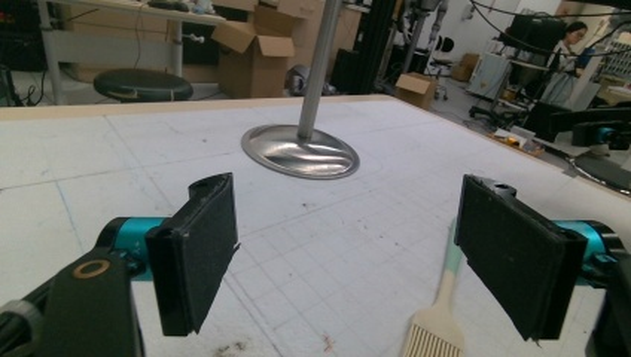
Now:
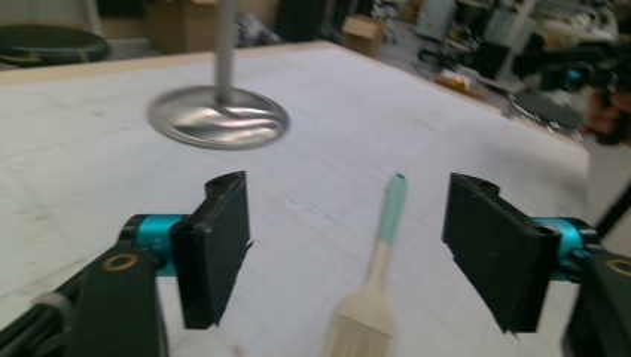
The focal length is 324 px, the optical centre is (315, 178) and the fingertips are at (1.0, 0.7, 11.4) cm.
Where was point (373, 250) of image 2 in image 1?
[440, 277]
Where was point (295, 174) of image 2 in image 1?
[366, 205]
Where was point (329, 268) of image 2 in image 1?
[401, 286]
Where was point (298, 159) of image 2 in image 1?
[368, 193]
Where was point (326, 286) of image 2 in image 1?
[400, 300]
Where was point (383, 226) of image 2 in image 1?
[448, 258]
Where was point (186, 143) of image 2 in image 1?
[274, 170]
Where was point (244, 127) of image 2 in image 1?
[321, 161]
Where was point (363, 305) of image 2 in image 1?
[434, 321]
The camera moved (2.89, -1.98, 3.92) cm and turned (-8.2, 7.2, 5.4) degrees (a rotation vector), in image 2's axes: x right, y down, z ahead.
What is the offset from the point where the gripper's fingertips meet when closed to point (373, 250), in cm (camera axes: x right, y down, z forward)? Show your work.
Match in image 1: (440, 277)
Lens distortion: small
Without the rotation = (440, 277) rotated by (8.2, -7.2, -5.4) degrees = (398, 216)
Disparity in y = 216 - 250 = -34 px
Pixels from centre = 216 - 178 = 38 px
Depth = (focal length * move down - pixels from centre * move ahead) / disparity = (324 * (-1.98) - 38 * 3.92) / (-34) = (-641.52 - 148.96) / (-34) = -790.48 / (-34) = 23.2 cm
Right of the camera = (x - centre x) * depth / focal length = (373 - 315) * 23.2 / 324 = 4.2 cm
Down from the camera = (y - centre y) * depth / focal length = (250 - 178) * 23.2 / 324 = 5.2 cm
From the fingertips = (right, down, depth) - fingertips = (4.2, 5.2, 23.2) - (1.0, 0.7, 11.4) = (3.2, 4.5, 11.8) cm
Would the fingertips close on that exact spot? no
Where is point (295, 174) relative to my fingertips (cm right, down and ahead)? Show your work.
Match in image 1: (366, 205)
Lens distortion: small
Without the rotation = (366, 205) rotated by (8.2, -7.2, -5.4) degrees = (325, 156)
Disparity in x = 325 - 295 = 30 px
Pixels from centre = 325 - 315 = 10 px
Depth = (focal length * move right - pixels from centre * move ahead) / disparity = (324 * 2.89 - 10 * 3.92) / 30 = (936.36 - 39.2) / 30 = 897.16 / 30 = 29.9 cm
Right of the camera = (x - centre x) * depth / focal length = (295 - 315) * 29.9 / 324 = -1.8 cm
Down from the camera = (y - centre y) * depth / focal length = (174 - 178) * 29.9 / 324 = -0.4 cm
From the fingertips = (right, down, depth) - fingertips = (-1.8, -0.4, 29.9) - (1.0, 0.7, 11.4) = (-2.8, -1.1, 18.5) cm
Would the fingertips close on that exact spot? no
